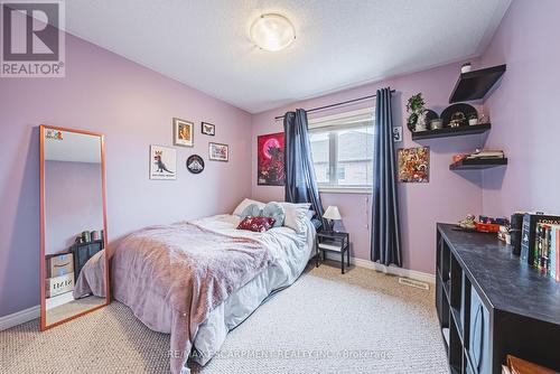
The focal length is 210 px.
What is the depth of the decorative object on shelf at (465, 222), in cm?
165.2
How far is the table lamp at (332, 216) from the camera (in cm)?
284.7
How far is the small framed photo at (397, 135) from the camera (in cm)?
254.5
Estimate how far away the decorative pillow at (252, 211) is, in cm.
291.6
